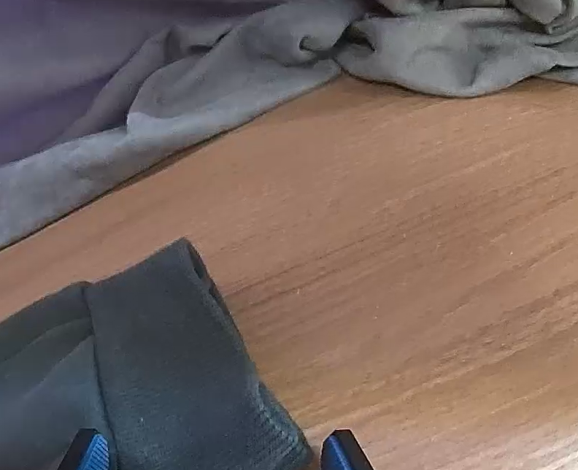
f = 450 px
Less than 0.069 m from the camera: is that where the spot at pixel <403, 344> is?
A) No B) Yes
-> A
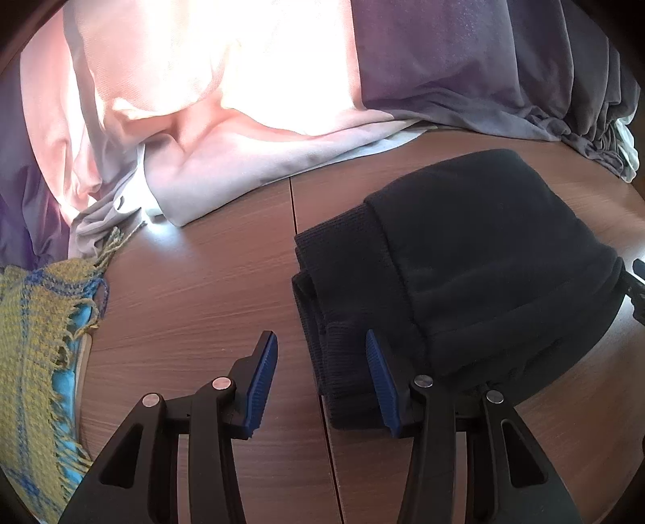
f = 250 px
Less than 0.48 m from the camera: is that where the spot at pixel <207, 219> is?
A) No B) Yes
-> B
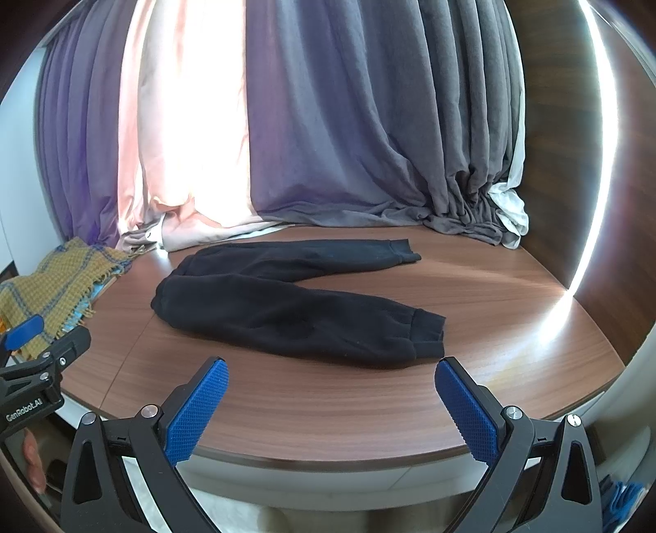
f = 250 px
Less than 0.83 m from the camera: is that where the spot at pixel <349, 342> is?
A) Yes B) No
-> A
